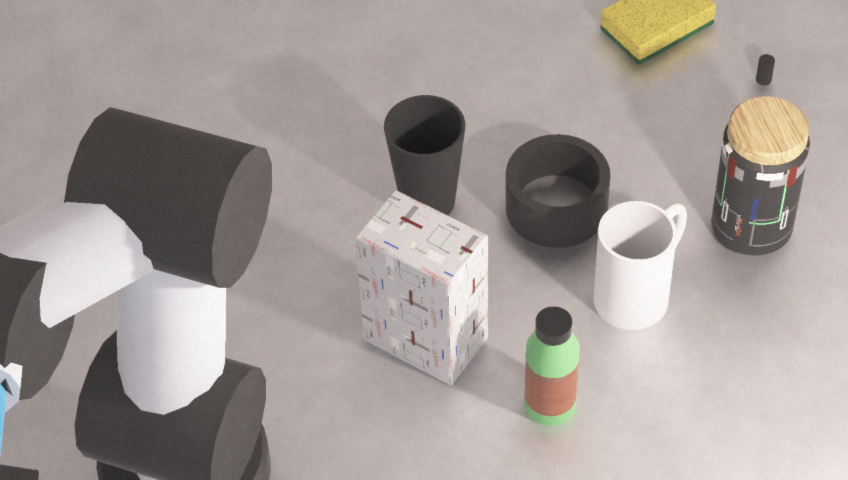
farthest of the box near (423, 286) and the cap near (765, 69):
The cap.
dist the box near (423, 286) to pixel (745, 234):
32 cm.
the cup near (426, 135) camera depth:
177 cm.
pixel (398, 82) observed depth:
189 cm.
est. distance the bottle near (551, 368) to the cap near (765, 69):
45 cm.
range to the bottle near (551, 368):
158 cm.
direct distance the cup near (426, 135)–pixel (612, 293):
23 cm.
